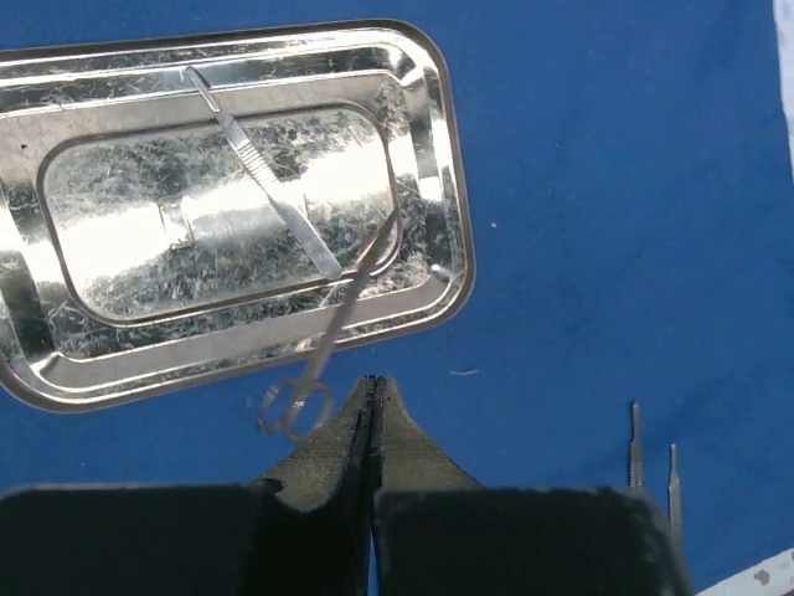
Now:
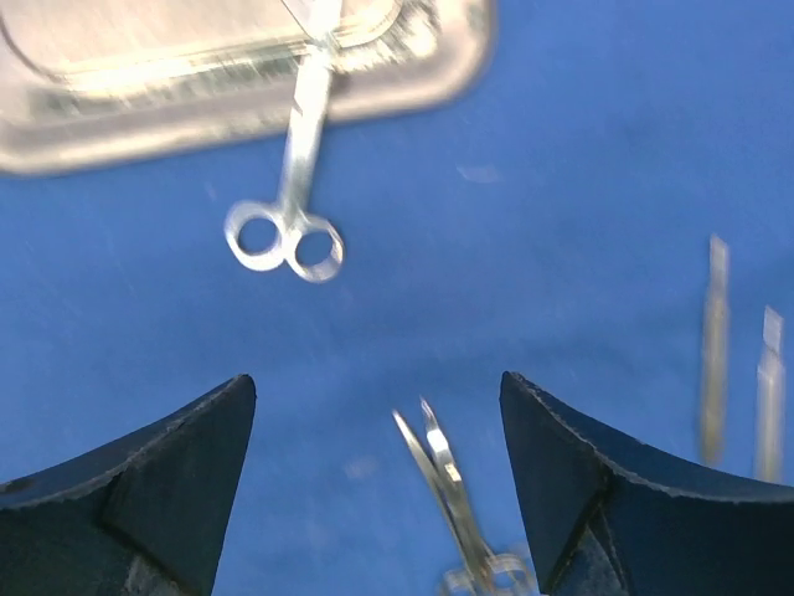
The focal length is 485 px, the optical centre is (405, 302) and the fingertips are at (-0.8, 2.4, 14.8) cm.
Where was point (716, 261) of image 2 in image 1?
[636, 418]
